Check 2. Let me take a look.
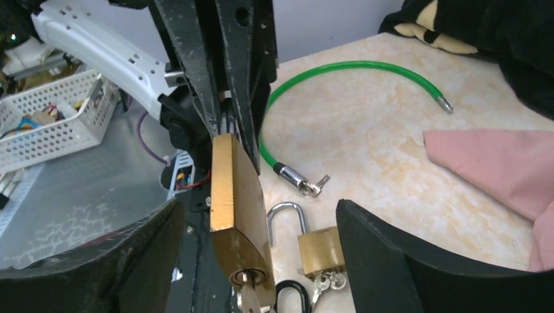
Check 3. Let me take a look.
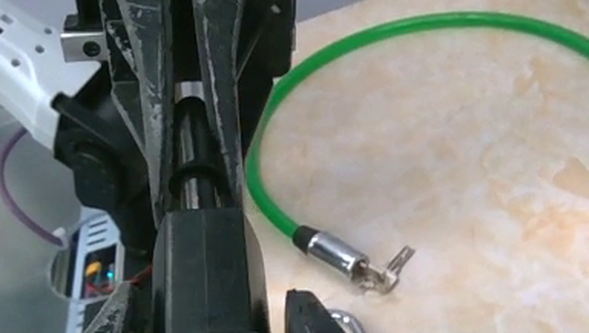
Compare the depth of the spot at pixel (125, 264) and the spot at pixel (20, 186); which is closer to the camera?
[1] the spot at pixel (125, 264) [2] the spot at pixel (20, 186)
[1] the spot at pixel (125, 264)

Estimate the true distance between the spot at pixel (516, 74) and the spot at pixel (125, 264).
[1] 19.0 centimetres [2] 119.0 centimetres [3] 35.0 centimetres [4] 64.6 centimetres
[3] 35.0 centimetres

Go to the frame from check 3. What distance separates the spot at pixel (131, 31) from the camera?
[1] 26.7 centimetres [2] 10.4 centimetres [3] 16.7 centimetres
[3] 16.7 centimetres

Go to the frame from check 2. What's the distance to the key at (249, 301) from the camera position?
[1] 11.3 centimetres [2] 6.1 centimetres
[1] 11.3 centimetres

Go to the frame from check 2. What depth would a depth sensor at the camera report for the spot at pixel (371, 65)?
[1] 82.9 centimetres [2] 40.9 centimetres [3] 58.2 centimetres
[3] 58.2 centimetres

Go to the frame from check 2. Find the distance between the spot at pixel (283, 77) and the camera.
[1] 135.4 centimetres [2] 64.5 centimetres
[2] 64.5 centimetres

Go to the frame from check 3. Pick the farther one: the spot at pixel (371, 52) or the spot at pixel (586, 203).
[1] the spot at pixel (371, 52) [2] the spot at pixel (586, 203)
[1] the spot at pixel (371, 52)

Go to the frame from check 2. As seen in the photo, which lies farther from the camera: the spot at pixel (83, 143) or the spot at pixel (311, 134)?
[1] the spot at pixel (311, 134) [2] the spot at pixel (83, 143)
[2] the spot at pixel (83, 143)

